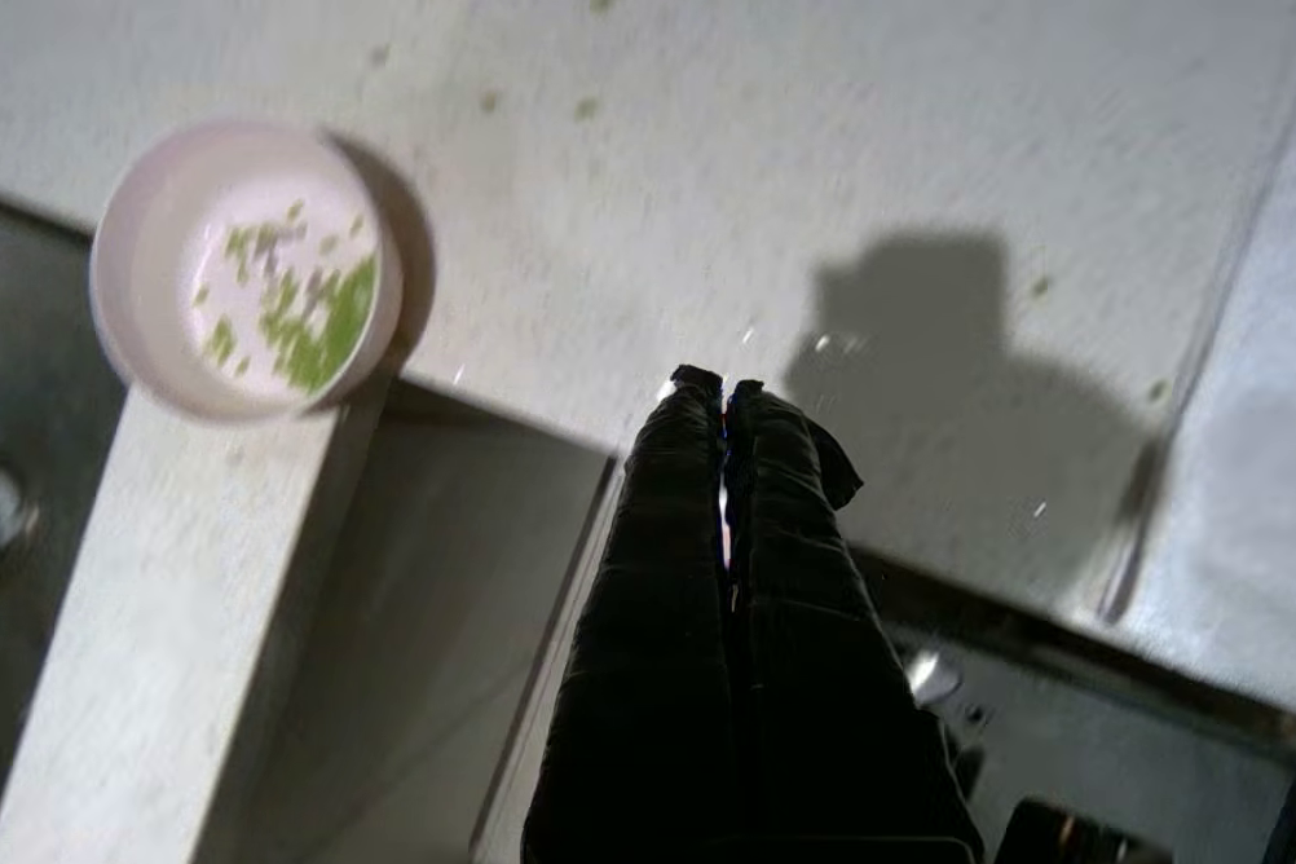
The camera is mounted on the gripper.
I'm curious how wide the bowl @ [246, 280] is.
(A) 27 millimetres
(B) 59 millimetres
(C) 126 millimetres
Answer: C
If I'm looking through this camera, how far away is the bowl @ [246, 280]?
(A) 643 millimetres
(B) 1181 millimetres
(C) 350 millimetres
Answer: C
